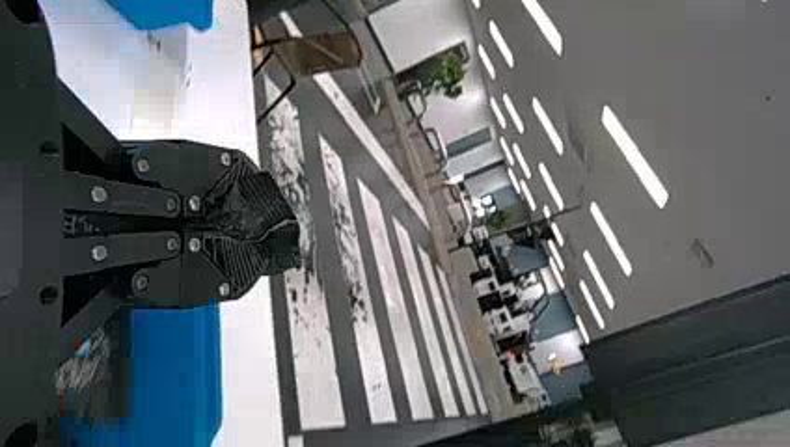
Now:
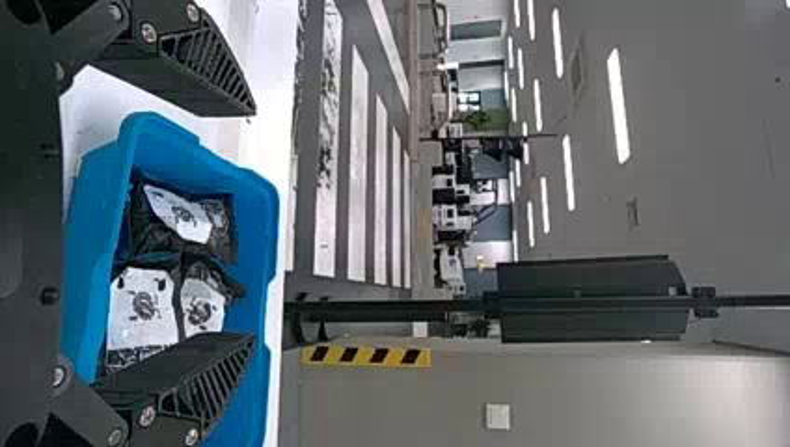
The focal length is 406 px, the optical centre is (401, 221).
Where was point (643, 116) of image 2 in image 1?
[664, 154]
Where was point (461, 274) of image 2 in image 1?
[538, 382]
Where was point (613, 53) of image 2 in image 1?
[605, 110]
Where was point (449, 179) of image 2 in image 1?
[491, 282]
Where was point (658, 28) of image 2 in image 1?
[639, 74]
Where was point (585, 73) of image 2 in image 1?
[586, 140]
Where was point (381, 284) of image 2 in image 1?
[453, 415]
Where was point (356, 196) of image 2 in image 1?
[399, 322]
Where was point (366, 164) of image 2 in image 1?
[400, 287]
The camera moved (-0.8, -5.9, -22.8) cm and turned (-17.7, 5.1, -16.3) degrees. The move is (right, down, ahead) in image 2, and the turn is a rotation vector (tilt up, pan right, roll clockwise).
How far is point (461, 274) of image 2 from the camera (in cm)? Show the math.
Same point in image 1: (538, 382)
Lens distortion: small
Corrected for the turn = (538, 382) rotated by (17.7, -5.1, 16.3) degrees = (461, 272)
Parallax in y = 272 − 274 = -2 px, too small to triangulate
Estimated depth ≈ 964.4 cm
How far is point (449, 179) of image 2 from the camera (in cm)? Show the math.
Same point in image 1: (491, 282)
Lens distortion: small
Corrected for the turn = (491, 282) rotated by (17.7, -5.1, 16.3) degrees = (451, 175)
Parallax in y = 175 − 179 = -4 px, too small to triangulate
Estimated depth ≈ 925.1 cm
